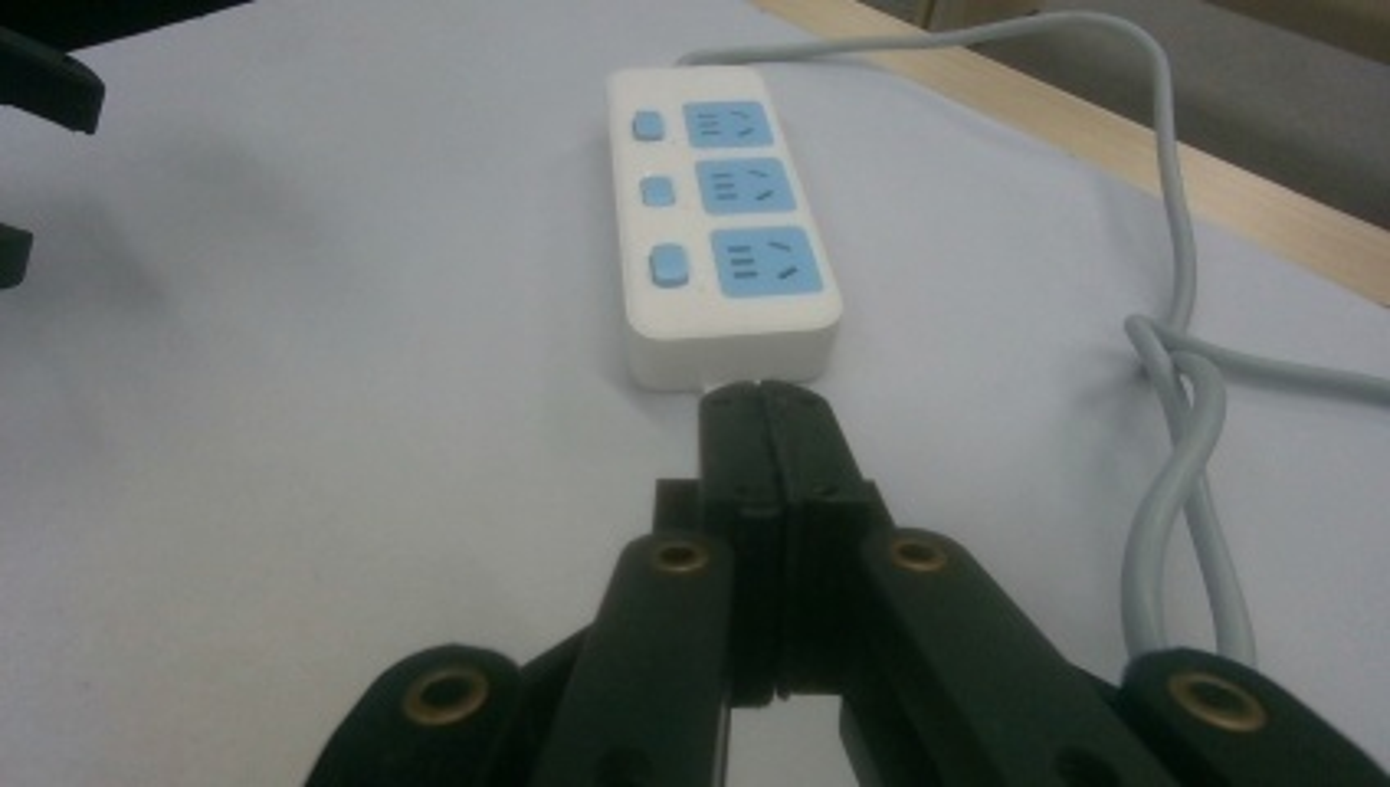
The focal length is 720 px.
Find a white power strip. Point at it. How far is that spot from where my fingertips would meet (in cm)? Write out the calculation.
Where the fingertips would meet: at (750, 434), depth ≈ 11.2 cm
White power strip: at (732, 290), depth ≈ 23.3 cm
Ahead = object depth - fingertip depth = 23.3 - 11.2 = 12.1 cm
Right of the fingertips ≈ 0.4 cm
Down from the fingertips ≈ -4.0 cm
Distance = sqrt(ahead^2 + right^2 + down^2) = sqrt(12.1^2 + 0.4^2 + (-4.0)^2) = 12.8 cm
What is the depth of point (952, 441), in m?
0.236
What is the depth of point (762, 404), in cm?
12.4
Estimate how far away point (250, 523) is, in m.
0.210
